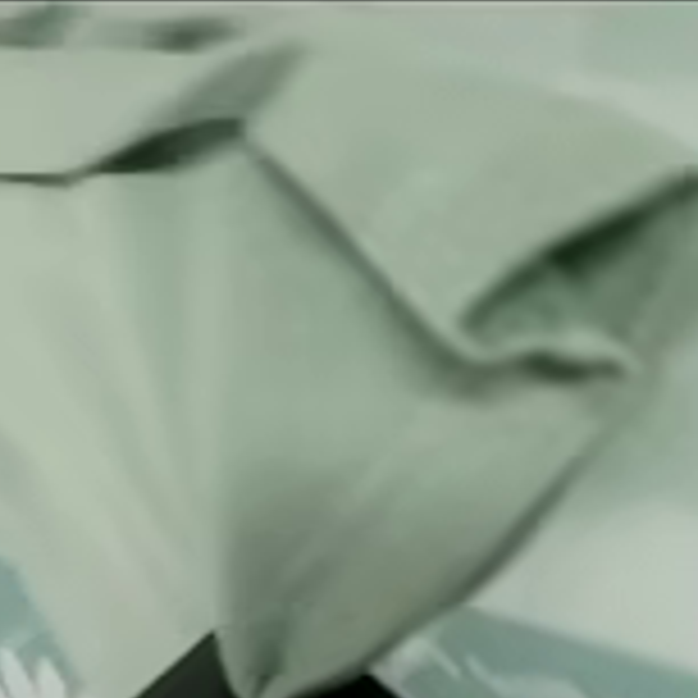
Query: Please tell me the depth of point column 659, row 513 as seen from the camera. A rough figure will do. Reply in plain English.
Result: Point column 659, row 513 sits about 0.22 meters away.
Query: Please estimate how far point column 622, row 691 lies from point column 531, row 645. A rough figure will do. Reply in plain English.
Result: They're about 0.02 meters apart.
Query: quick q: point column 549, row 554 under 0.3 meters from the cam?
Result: Yes
